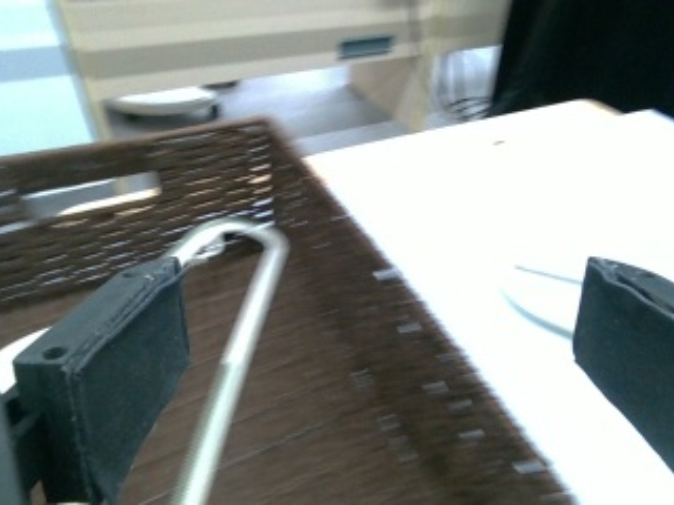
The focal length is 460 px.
How far is it from the point at (x=586, y=476) over to the point at (x=552, y=348), in centimetres?
Best guess: 9.6 cm.

i need the depth for the point at (x=38, y=255)
Measure in centimetres.
It's 32.3 cm away.

Find the depth of the point at (x=190, y=41). Measure in centimetres.
Approximately 131.6 cm.

What's the depth to the point at (x=479, y=106), in centimetres?
Close to 198.2 cm.

